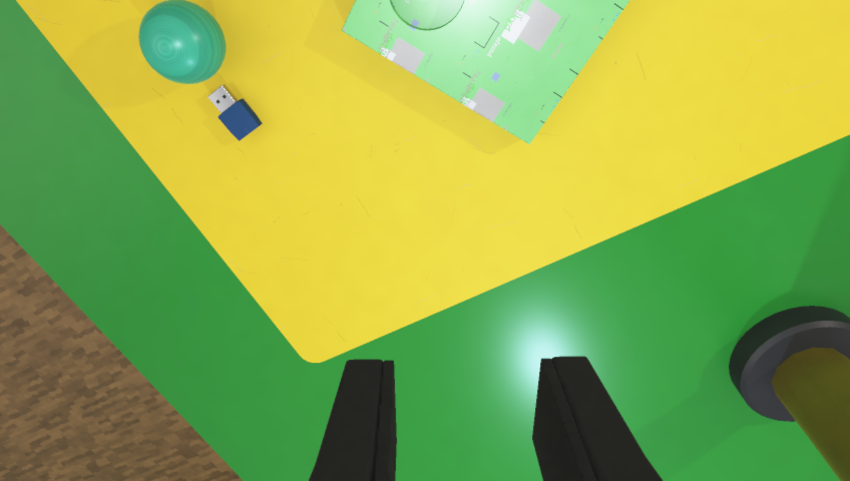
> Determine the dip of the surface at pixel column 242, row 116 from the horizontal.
1 deg
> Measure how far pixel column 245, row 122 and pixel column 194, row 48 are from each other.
55 millimeters
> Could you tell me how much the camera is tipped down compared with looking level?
63 deg
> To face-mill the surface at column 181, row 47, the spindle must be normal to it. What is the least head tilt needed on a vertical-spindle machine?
23 deg
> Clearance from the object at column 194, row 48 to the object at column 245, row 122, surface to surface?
10 millimeters
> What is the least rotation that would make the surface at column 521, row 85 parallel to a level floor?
0 deg
